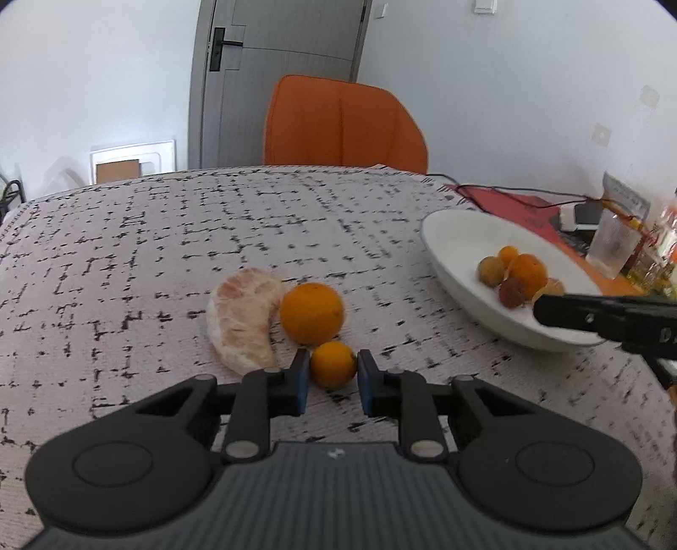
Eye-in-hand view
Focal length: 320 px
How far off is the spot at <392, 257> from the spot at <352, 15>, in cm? 172.2
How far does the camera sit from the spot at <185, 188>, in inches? 13.6
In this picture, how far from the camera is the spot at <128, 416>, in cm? 6.2
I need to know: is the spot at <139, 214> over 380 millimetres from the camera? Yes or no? No.
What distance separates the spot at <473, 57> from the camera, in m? 0.837
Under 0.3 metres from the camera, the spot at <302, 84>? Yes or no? No.
